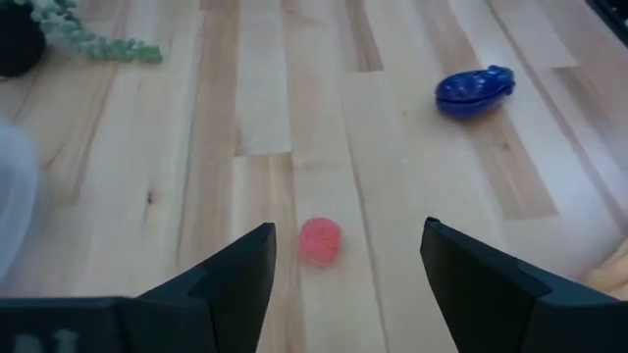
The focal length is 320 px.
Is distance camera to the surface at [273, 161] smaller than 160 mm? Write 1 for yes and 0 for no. 0
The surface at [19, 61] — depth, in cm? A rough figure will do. 27 cm.
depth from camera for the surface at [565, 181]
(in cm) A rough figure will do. 23 cm.
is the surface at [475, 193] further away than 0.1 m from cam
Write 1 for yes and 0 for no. 1
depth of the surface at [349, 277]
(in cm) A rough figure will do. 19 cm.
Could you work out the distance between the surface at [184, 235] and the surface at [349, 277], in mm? 111 mm.
